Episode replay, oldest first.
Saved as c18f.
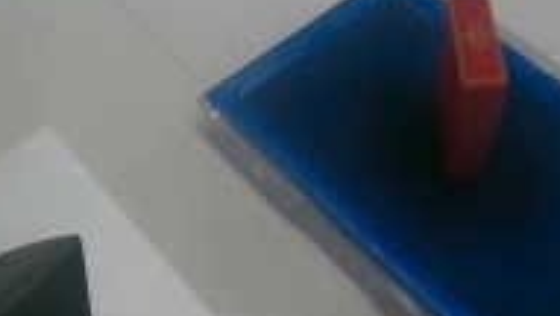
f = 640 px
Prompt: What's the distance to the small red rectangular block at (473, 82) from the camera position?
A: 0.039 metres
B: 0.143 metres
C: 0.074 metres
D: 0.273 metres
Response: B

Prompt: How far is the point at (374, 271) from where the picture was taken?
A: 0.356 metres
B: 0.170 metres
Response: B

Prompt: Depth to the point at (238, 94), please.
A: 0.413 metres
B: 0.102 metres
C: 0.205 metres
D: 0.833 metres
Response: C

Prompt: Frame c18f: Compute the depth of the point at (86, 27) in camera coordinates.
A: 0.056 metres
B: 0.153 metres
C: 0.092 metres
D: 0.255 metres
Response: D

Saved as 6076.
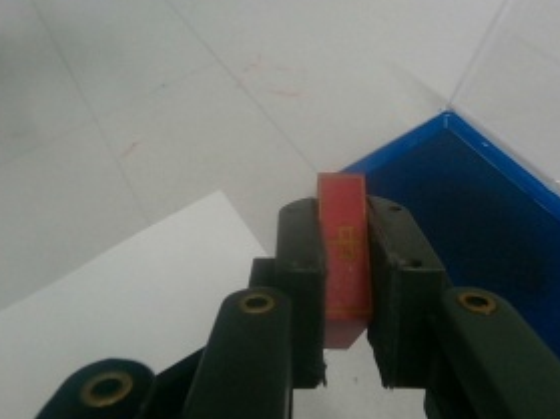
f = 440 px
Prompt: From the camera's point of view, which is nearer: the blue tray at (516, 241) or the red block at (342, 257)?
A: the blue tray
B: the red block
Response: B

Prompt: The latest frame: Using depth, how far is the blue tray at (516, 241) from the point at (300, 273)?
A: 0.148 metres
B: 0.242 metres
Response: A

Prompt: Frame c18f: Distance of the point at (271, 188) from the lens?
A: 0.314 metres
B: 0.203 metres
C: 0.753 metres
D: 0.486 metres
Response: B

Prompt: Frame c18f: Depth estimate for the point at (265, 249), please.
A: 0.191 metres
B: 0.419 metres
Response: A

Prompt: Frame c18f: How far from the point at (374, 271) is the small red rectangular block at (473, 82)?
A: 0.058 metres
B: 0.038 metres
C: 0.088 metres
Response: A

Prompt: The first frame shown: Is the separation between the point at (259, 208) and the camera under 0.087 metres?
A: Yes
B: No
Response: B

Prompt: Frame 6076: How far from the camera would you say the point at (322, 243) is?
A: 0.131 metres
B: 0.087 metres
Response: B

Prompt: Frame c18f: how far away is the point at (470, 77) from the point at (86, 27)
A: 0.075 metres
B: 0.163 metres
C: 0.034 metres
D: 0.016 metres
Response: B

